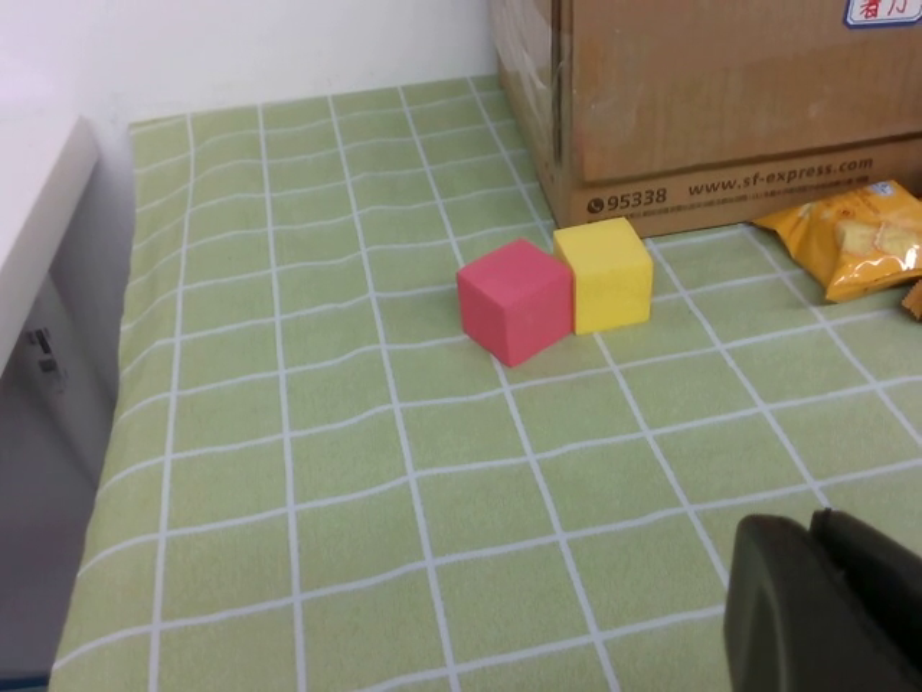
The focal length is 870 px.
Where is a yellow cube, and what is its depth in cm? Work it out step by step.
Position in the image: (605, 273)
Edge pixels: (597, 222), (619, 327)
Span in pixels = √((619 - 597)² + (327 - 222)²) = 107 px
Real span ≈ 5.0 cm
Distance = focal length · real span / span in pixels = 870 · 5.0 / 107 = 40.7 cm
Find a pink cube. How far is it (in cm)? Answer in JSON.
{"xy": [515, 299], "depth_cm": 37.5}
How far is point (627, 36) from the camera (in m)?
0.37
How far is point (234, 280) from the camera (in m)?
0.47
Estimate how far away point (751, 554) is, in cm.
10.4
